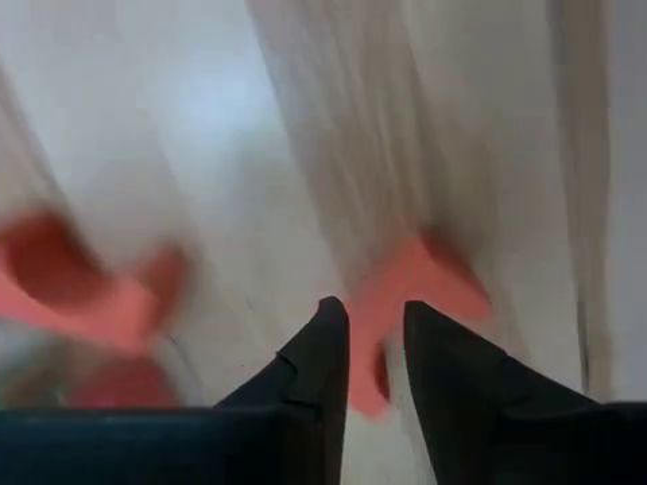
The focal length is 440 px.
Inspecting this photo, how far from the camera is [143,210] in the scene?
6.53 inches

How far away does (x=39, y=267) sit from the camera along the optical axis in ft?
0.515

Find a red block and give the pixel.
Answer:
(433, 286)

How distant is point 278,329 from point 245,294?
2.0 cm

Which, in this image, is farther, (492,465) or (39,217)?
(39,217)

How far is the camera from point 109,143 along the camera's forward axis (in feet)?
0.518

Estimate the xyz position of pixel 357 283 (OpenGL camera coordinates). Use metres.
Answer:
(0.013, -0.016, -0.170)

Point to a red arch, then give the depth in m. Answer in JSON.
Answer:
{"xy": [61, 282], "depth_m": 0.159}

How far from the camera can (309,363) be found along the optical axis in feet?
0.234

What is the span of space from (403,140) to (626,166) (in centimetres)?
7.7

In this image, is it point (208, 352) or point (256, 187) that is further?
point (208, 352)

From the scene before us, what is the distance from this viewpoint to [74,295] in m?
0.156

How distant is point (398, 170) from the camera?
154 mm

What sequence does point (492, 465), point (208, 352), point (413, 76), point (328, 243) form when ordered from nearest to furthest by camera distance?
point (492, 465) < point (413, 76) < point (328, 243) < point (208, 352)

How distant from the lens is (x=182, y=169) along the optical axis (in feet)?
0.523

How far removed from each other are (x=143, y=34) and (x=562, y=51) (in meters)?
0.136

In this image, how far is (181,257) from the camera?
17.1cm

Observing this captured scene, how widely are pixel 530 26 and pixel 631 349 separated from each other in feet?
0.430

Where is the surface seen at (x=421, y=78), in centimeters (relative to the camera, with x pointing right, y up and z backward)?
(3.2, 5.4, -14.3)
